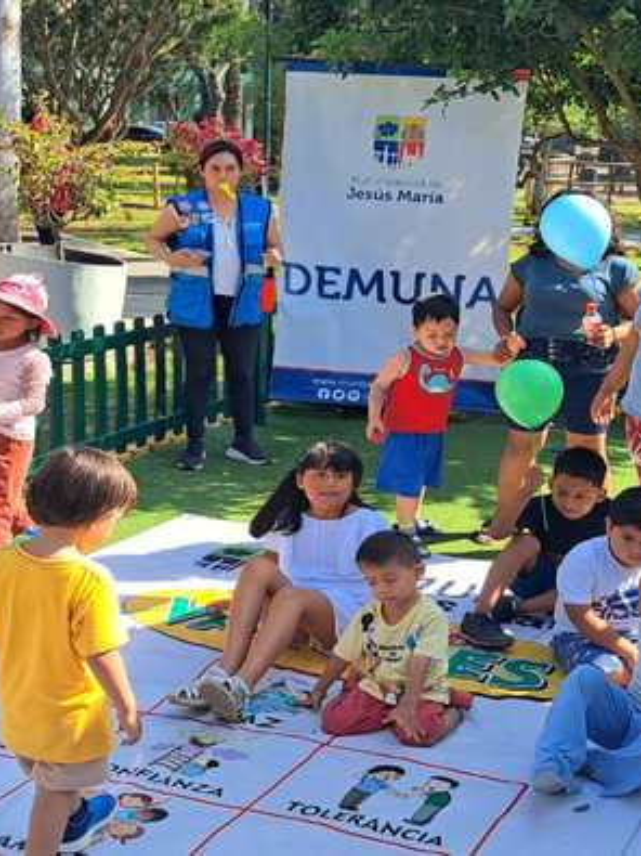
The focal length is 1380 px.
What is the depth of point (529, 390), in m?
5.645
